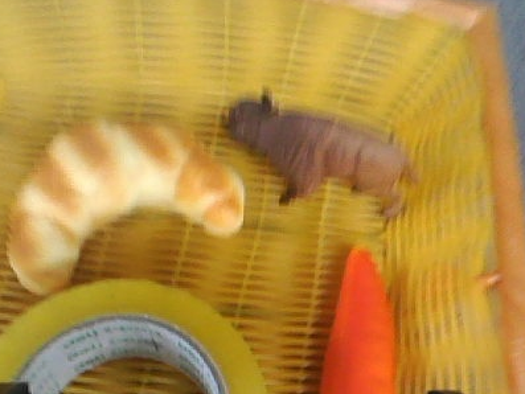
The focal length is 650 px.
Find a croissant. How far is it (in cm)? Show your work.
Location: (102, 171)
Endpoints: (9, 227), (214, 161)
Size in pixels = sqrt((214 - 9)^2 + (227 - 161)^2) = 215 px
Real size: about 9.9 cm
Distance = focal length * real size / size in pixels = 650 * 9.9 / 215 = 29.9 cm
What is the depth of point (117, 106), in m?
0.345
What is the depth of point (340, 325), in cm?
28.4
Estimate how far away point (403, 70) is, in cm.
33.2
